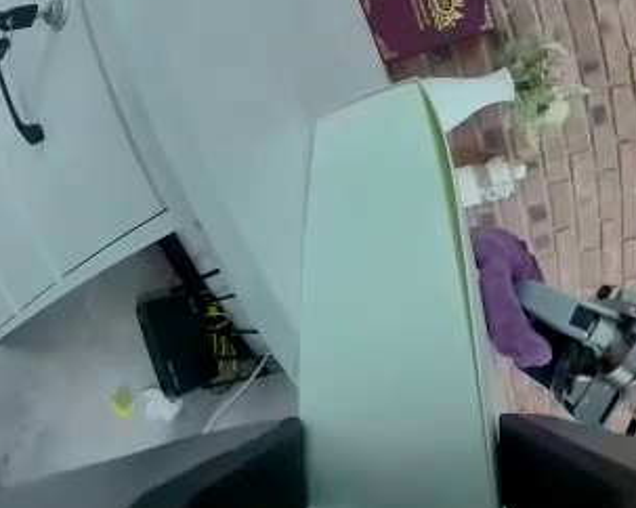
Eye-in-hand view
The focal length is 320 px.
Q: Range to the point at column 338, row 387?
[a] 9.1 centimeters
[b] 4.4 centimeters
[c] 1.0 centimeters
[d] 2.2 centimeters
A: [a]
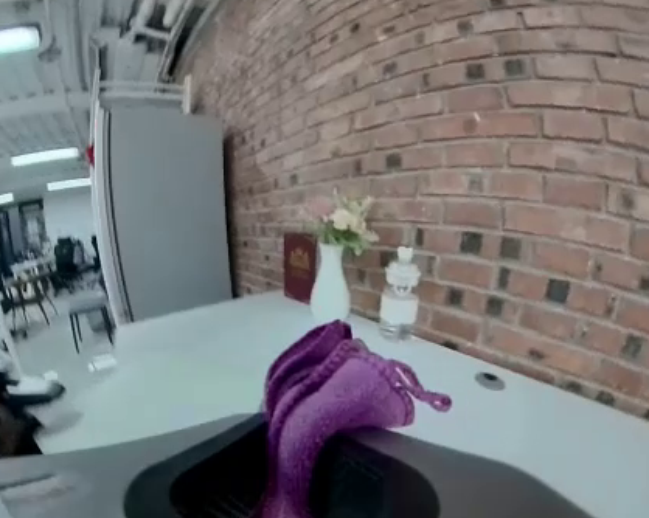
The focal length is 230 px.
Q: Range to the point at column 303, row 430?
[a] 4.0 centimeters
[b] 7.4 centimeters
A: [b]
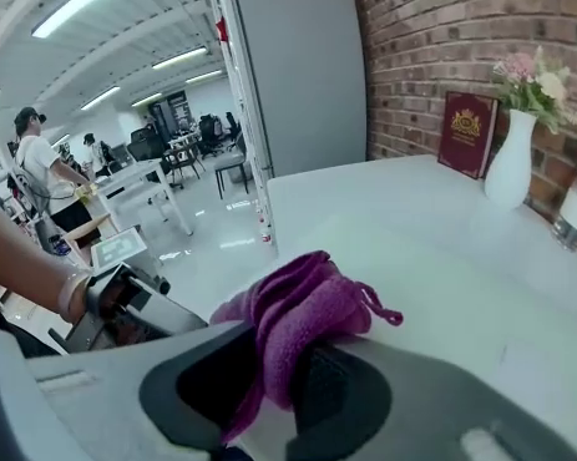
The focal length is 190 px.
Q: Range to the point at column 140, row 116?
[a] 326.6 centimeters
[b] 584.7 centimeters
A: [a]
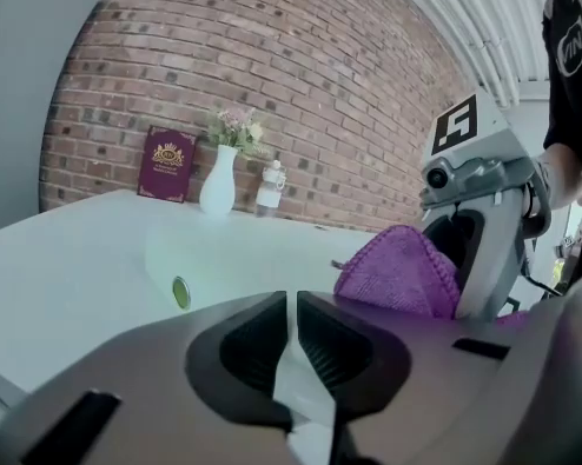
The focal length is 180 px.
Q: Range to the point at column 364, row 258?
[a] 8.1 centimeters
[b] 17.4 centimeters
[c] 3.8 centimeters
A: [a]
